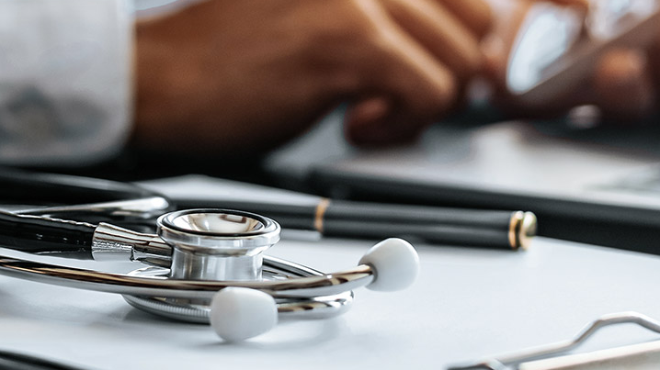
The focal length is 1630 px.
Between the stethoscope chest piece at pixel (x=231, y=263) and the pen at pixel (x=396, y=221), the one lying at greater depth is the pen.
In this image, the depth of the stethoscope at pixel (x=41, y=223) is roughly 14.8 inches.
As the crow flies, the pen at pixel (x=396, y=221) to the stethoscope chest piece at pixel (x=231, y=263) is 4.4 inches.
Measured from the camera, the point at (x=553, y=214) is 20.9 inches away.
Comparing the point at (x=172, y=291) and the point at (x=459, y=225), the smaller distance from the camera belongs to the point at (x=172, y=291).
